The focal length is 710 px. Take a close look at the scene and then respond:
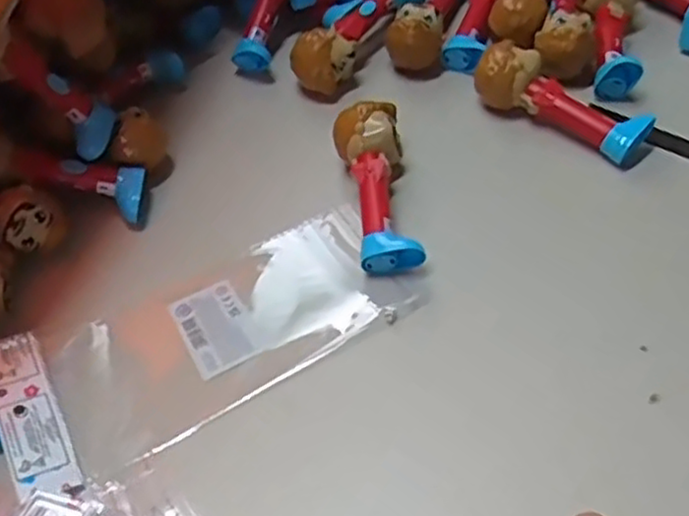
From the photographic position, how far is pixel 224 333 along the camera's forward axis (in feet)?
1.360

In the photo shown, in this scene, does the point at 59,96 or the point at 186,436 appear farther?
the point at 59,96

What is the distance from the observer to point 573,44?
0.498 metres

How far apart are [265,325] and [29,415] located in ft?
0.440

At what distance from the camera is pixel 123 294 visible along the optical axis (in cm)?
44.5

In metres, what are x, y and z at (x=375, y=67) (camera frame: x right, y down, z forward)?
(0.024, -0.150, 0.559)

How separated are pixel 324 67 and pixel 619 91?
212 mm

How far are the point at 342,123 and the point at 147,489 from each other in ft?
0.834

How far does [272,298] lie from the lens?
16.93 inches

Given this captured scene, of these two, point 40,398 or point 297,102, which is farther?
point 297,102

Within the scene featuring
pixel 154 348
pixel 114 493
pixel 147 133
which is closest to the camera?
pixel 114 493

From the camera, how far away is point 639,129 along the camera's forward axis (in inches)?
18.45

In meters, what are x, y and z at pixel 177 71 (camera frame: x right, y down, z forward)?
(-0.129, -0.144, 0.549)

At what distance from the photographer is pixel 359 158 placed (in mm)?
463

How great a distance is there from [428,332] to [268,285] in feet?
0.335

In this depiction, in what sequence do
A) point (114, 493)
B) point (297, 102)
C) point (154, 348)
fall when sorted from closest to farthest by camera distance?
point (114, 493), point (154, 348), point (297, 102)

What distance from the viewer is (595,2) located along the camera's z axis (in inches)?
21.40

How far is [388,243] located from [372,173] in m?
0.054

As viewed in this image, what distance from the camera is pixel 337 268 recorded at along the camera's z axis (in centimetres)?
43.7

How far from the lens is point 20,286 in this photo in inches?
17.09

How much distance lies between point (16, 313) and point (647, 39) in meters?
0.505

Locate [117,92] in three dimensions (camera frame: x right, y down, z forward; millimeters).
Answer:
(-164, -120, 512)
